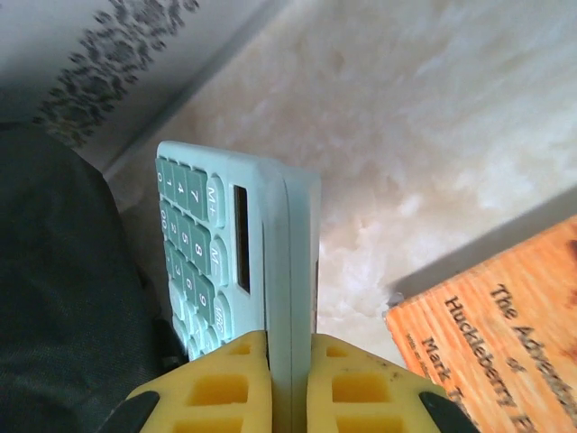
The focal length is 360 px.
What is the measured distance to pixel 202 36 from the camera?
374mm

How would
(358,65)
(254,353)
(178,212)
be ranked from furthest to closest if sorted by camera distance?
(358,65), (178,212), (254,353)

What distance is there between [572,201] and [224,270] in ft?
0.61

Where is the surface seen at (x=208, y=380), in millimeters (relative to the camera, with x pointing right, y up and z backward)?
(-16, -32, -70)

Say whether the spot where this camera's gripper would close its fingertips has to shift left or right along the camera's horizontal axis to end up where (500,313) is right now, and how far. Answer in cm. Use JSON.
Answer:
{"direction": "right", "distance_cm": 11.1}

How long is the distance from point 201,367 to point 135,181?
44.9 cm

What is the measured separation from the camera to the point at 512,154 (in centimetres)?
20.3

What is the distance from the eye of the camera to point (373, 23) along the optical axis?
0.862ft

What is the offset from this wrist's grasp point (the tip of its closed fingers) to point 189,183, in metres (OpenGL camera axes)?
(-0.040, 0.050, -0.047)

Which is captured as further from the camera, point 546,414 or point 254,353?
point 546,414

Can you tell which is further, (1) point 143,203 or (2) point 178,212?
(1) point 143,203

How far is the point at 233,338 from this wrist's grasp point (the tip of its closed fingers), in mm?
34

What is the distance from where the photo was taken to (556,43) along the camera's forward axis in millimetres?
193

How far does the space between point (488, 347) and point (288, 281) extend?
166mm

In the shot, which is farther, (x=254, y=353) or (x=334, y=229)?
(x=334, y=229)

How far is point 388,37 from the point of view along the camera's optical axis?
0.837ft

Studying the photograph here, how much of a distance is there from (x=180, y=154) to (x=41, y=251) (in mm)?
210

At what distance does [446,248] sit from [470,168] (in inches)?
2.03

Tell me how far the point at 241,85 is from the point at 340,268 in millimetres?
207

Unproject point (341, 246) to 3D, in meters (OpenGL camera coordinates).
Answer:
(0.040, -0.020, -0.271)

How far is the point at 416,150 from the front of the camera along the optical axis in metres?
0.24

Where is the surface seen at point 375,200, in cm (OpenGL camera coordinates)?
(6.2, 1.4, -25.5)

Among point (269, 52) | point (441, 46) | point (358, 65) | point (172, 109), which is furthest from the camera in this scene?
point (172, 109)

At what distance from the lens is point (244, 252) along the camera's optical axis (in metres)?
0.11

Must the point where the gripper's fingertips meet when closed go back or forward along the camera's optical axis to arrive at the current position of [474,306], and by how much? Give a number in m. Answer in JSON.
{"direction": "forward", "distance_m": 0.100}

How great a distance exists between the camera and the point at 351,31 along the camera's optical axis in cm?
27.5

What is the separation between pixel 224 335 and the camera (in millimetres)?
125
